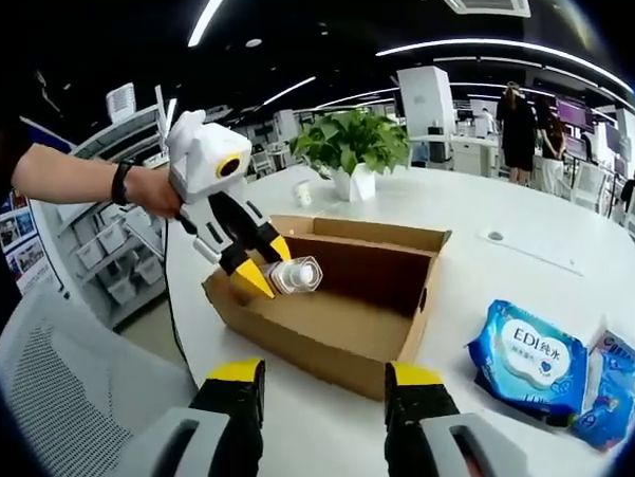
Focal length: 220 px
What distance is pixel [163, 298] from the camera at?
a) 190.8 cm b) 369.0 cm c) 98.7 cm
a
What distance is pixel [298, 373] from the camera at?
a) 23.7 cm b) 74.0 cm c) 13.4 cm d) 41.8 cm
a
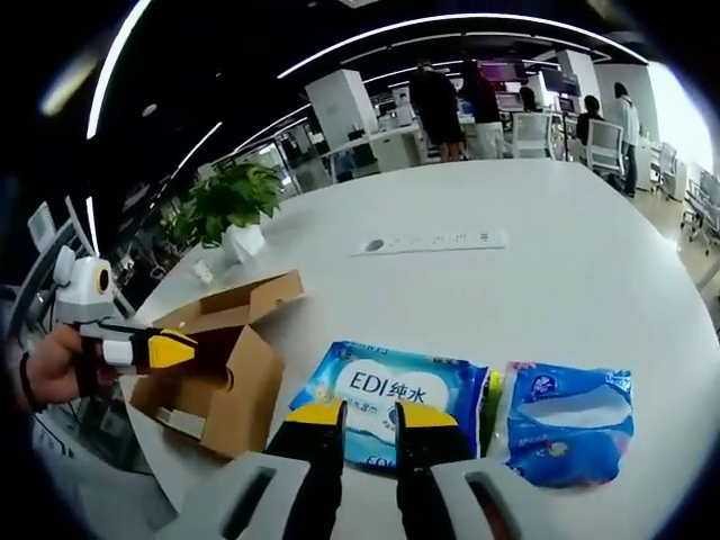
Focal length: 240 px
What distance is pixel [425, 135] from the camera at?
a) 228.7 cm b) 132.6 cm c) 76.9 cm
a
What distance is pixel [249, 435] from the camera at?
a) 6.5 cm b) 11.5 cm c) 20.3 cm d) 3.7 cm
c
